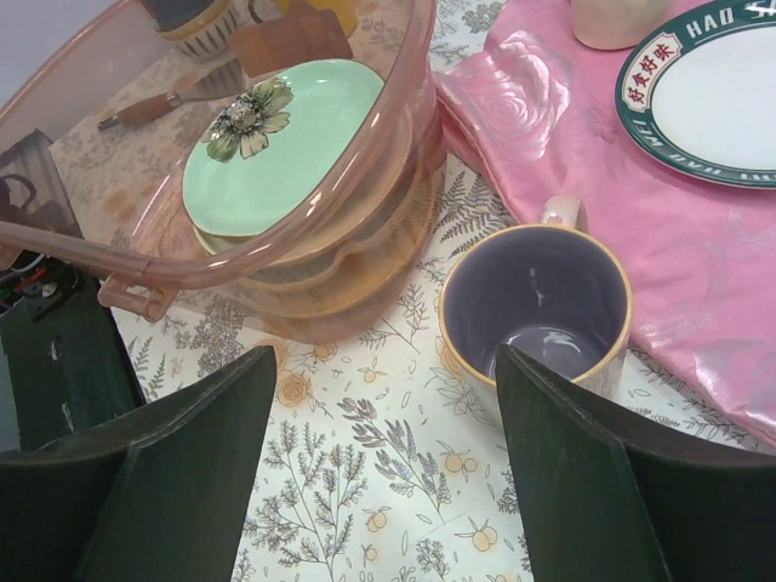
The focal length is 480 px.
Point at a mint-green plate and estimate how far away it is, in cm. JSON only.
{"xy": [291, 146], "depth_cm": 41.5}
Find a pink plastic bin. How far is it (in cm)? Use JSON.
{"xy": [121, 261], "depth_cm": 26.1}
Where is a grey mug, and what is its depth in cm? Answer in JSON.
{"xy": [534, 303], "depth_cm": 28.4}
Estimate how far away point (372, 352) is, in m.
0.366
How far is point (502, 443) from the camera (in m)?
0.302
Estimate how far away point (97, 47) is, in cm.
47.5
